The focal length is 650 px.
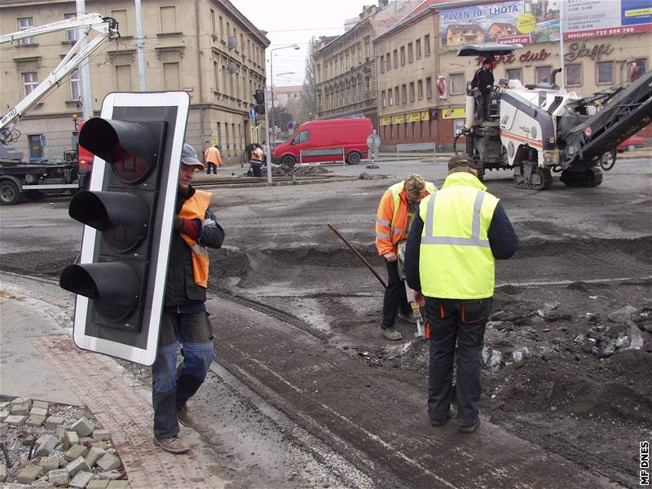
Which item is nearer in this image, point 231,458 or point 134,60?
point 231,458

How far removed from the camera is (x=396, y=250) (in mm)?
6270

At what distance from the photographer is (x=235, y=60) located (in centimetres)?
4881

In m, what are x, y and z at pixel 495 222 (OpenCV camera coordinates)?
(1.11, -0.15, 4.23)

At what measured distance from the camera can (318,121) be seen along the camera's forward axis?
36.0 m

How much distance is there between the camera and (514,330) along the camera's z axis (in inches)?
237

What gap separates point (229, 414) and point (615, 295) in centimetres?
497

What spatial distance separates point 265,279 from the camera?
30.3 feet

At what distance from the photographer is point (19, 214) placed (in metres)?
16.8

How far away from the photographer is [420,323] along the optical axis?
661cm

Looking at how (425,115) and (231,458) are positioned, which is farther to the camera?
(425,115)

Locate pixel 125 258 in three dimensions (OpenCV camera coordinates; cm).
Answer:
(-113, 8, 364)

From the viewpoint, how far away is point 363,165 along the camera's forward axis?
3497cm

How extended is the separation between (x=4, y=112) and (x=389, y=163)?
84.1ft

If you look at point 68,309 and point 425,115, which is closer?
point 68,309

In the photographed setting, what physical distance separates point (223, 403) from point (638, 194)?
476 inches

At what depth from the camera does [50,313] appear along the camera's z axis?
733 centimetres

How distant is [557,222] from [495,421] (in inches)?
297

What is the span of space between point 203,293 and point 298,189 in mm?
15836

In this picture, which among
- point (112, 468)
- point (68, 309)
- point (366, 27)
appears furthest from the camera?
point (366, 27)

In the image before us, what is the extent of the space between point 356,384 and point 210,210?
1877 millimetres

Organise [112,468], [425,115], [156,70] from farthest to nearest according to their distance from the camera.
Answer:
[425,115] > [156,70] > [112,468]

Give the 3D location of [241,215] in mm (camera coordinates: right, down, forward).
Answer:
(-1833, -629, 14031)
